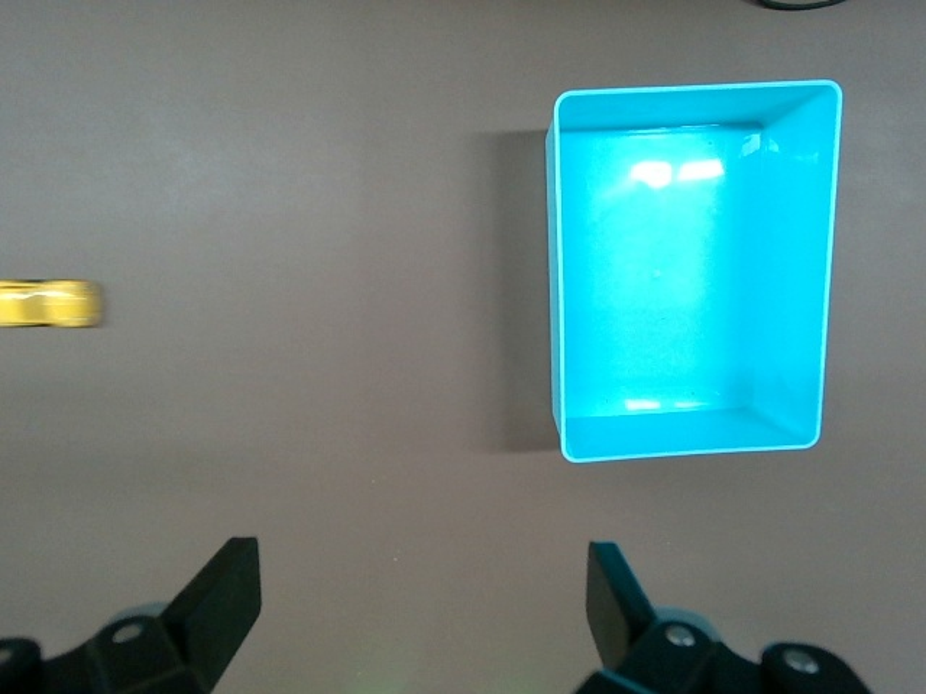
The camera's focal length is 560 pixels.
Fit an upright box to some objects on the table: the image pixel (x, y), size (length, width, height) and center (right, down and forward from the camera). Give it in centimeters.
- blue plastic bin: [690, 229], [33.1, 25.2, 9.3], [20.4, -6.8, 54.4] cm

